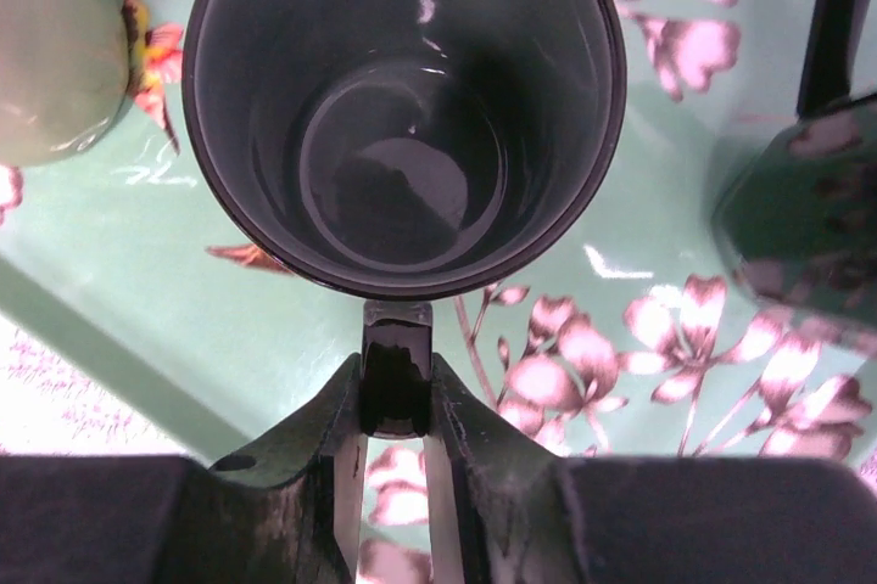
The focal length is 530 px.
| distance, fingertips to the dark green mug near (403, 146) | 65 millimetres |
